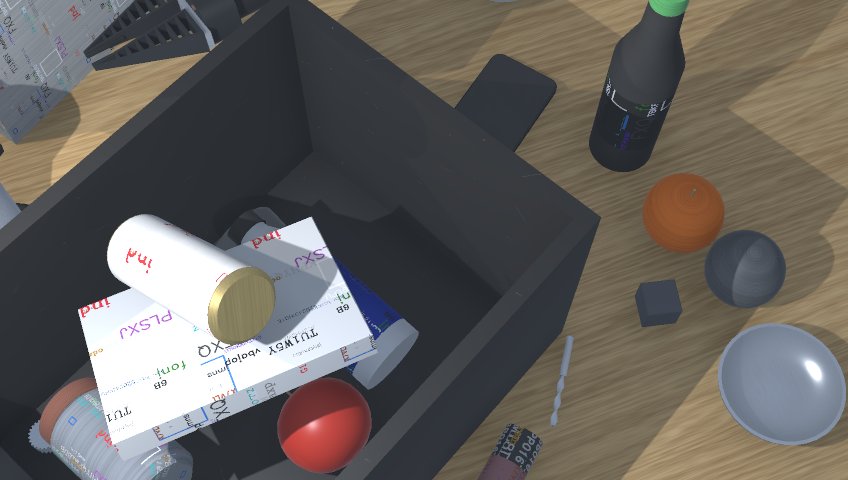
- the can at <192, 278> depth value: 688 millimeters.
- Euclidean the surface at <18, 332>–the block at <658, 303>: 515 millimeters.
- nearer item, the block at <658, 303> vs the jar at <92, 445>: The jar.
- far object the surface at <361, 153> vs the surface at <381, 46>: The surface at <381, 46>.
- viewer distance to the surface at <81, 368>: 910 millimeters.
